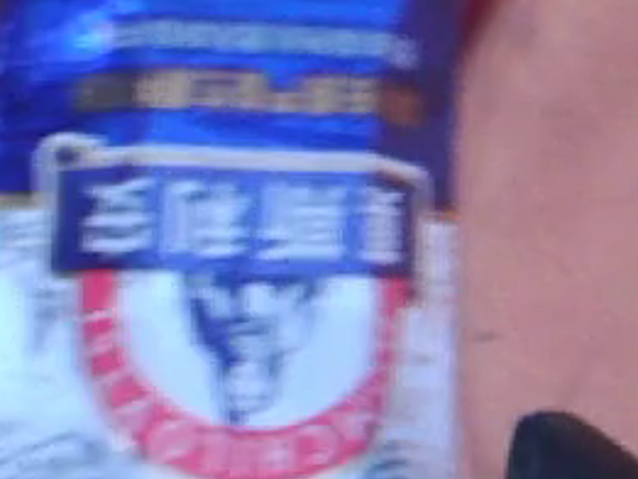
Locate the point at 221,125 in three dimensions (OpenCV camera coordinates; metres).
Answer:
(-0.009, -0.011, 0.112)

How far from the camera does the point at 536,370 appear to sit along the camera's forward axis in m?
0.161

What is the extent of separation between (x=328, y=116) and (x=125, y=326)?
28 mm

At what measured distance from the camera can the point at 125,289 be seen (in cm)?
11.1

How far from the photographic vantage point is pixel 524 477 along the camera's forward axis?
0.118 metres

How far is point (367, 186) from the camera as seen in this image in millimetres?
116

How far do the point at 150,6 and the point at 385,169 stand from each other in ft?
0.091

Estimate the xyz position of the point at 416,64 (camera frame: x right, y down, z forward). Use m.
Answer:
(0.010, -0.017, 0.121)

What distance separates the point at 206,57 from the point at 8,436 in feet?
0.135

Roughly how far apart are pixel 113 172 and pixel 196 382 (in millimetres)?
21

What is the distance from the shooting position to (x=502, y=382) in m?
0.158

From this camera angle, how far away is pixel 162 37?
0.367ft

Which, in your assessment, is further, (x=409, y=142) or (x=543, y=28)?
(x=543, y=28)

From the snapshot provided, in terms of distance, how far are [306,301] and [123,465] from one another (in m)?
0.022

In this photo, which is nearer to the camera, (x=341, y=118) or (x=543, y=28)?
(x=341, y=118)

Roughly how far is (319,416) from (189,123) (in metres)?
0.030

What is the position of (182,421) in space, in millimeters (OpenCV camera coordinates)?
(-12, 17, 110)

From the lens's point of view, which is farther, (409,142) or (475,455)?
(475,455)

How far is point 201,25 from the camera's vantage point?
4.44 inches

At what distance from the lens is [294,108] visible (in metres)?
0.114

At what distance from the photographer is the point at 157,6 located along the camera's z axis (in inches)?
4.42
